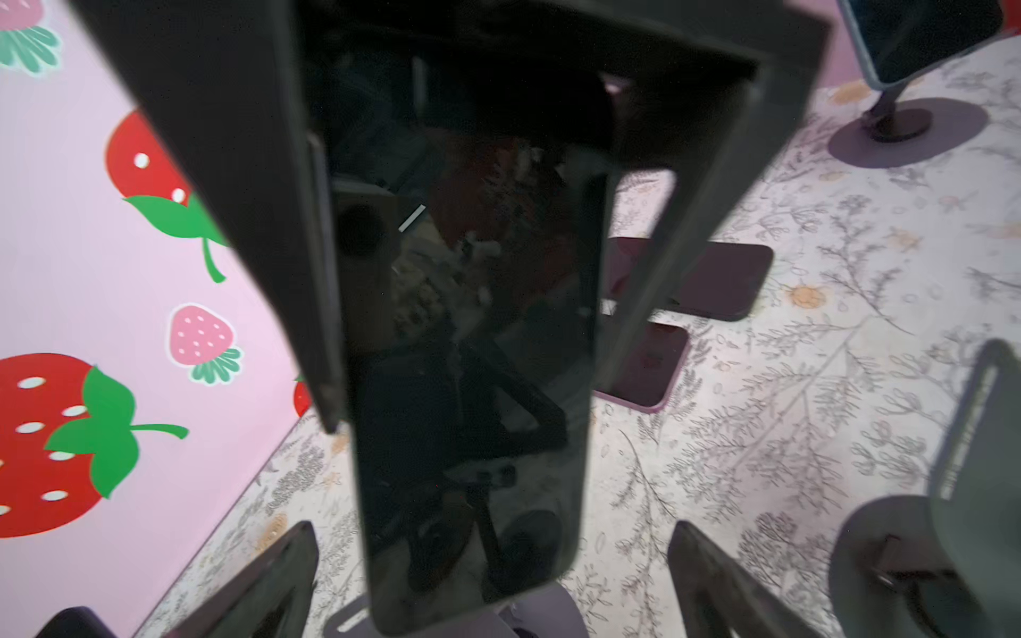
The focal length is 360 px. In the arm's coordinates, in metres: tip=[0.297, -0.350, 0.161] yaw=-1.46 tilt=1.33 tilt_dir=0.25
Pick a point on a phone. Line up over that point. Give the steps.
Phone: pixel (905, 34)
Spot straight below the gripper: (643, 629)
Error right in the picture ≈ 0.267 m
Error up in the picture ≈ 0.255 m
Picture right, in the arm's axes = (cos(yaw), sin(yaw)) = (cos(-1.46), sin(-1.46)) = (0.111, -0.994)
Picture up, in the arm's axes = (-sin(yaw), cos(yaw)) = (0.994, 0.111)
Move = error right · picture right + error up · picture up = 0.267 · (0.111, -0.994) + 0.255 · (0.994, 0.111) = (0.283, -0.237) m
New position = tip + move = (0.297, -0.350) + (0.283, -0.237) = (0.580, -0.587) m
Length of the move = √(0.283² + (-0.237)²) = 0.369 m
Already lined up (within 0.02 m)? 0.369 ≥ 0.02, so no
